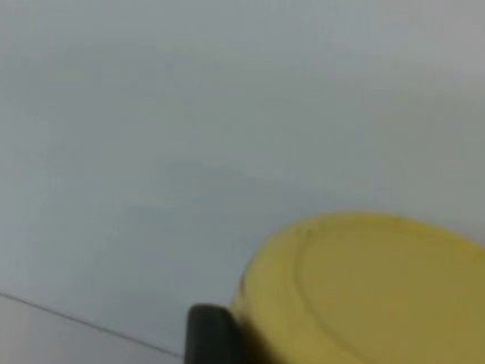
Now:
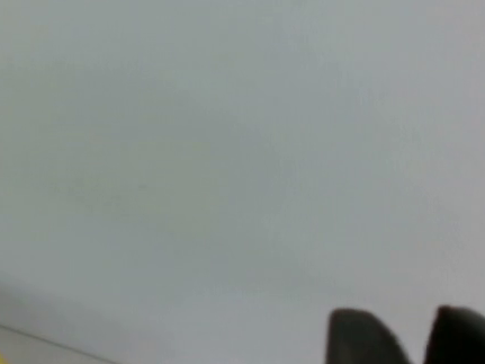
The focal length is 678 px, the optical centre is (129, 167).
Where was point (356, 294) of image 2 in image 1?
out of view
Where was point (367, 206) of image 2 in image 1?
out of view
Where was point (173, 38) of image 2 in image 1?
out of view
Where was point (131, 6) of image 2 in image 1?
out of view
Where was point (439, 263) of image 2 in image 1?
out of view
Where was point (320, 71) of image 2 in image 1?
out of view
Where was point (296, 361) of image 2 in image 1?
out of view
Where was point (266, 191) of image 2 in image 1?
out of view
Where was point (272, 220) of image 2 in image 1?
out of view
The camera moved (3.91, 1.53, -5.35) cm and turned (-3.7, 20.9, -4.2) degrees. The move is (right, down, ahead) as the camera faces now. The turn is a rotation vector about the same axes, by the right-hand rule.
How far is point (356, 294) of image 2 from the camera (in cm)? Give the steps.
In image 1: out of view, so can't triangulate
Depth ≈ 33.9 cm
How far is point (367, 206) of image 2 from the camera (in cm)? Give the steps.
In image 1: out of view, so can't triangulate
Depth ≈ 30.3 cm
